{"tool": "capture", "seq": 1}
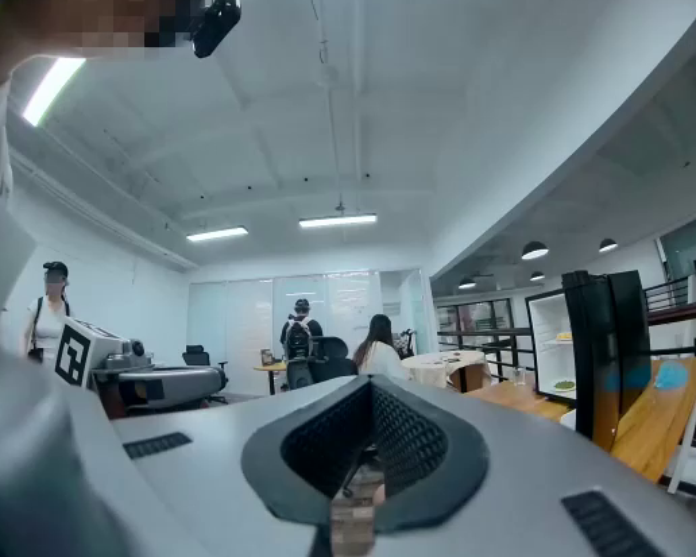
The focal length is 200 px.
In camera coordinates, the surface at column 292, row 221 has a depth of 430 cm.
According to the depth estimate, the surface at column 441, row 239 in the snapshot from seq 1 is 329 cm from the camera.
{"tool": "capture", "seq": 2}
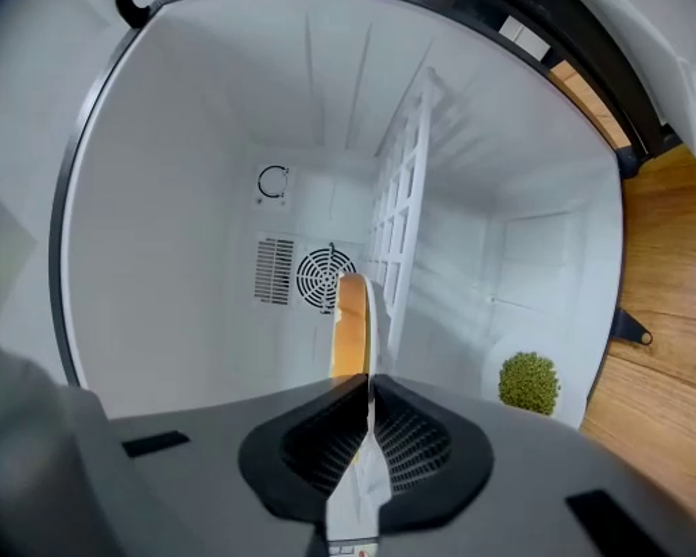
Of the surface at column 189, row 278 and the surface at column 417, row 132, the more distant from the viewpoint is the surface at column 189, row 278.
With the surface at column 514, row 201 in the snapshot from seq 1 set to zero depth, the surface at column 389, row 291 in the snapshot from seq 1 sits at 285 cm.
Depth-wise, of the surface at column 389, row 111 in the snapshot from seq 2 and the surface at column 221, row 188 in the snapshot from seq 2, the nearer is the surface at column 389, row 111 in the snapshot from seq 2.
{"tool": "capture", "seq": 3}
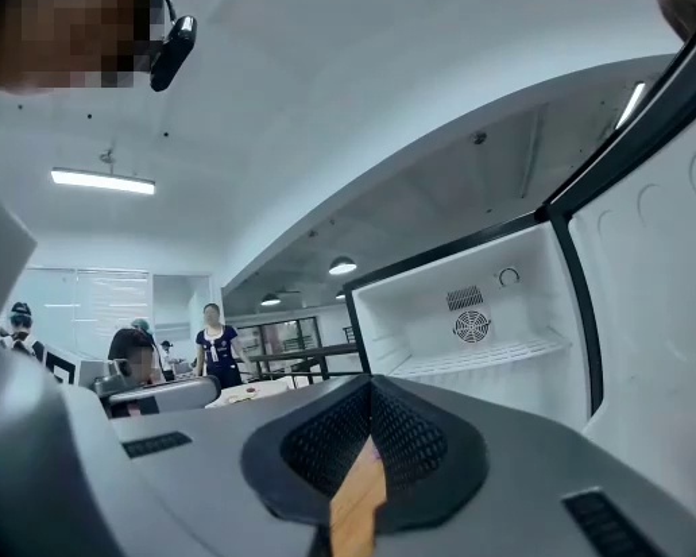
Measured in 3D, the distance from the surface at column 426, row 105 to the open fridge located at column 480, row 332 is 146 cm.
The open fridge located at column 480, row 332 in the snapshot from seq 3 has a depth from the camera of 43 cm.
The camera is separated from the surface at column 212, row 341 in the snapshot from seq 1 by 376 cm.
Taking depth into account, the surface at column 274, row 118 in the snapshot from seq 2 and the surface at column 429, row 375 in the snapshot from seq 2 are 42 cm apart.
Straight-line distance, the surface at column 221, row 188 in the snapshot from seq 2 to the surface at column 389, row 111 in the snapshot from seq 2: 19 cm.
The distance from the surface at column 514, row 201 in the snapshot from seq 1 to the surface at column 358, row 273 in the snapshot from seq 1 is 290 cm.
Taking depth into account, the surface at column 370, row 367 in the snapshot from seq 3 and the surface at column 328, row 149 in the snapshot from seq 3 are 183 cm apart.
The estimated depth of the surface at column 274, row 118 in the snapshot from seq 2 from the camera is 18 cm.
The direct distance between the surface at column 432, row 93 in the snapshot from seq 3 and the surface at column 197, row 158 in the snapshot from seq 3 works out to 296 cm.
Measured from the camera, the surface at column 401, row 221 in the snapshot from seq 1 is 415 cm away.
